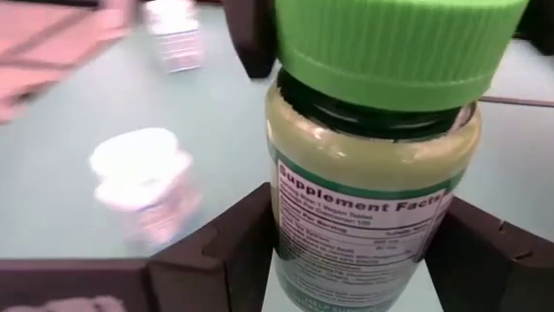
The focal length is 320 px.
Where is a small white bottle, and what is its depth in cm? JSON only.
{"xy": [140, 162], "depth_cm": 20.2}
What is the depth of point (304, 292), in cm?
8.9
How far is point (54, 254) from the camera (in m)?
0.24
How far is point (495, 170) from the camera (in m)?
0.33
